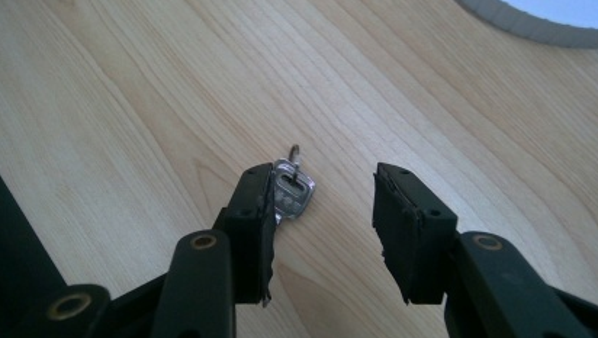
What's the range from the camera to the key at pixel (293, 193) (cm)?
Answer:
around 15.8 cm
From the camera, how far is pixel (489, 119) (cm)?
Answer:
around 16.3 cm
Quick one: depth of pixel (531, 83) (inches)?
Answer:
around 6.4 in
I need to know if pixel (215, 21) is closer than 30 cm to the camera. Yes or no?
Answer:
yes
